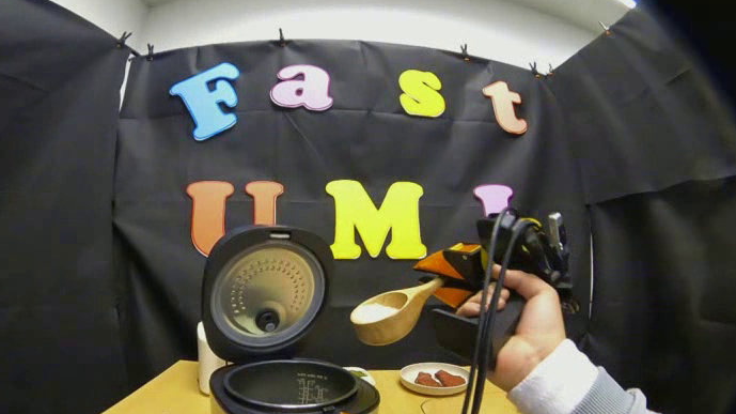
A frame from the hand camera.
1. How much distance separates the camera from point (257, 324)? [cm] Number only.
49
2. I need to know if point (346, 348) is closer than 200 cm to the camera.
Yes.
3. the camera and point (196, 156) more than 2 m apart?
No.
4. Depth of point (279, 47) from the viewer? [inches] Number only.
45
